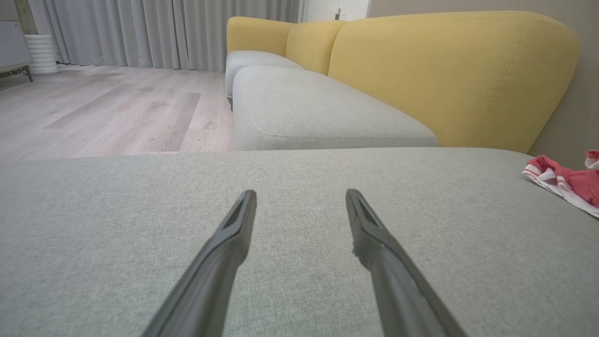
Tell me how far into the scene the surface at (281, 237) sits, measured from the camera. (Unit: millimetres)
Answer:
183 mm from the camera.
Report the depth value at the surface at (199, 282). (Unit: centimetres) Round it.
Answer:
That's 6 cm.
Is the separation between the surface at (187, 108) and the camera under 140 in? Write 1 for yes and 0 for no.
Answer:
1
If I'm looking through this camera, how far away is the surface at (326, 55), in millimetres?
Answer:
About 1511 mm.
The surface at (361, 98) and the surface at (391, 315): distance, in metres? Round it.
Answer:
The distance is about 0.82 m.
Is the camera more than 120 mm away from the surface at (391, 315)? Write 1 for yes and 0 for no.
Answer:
0
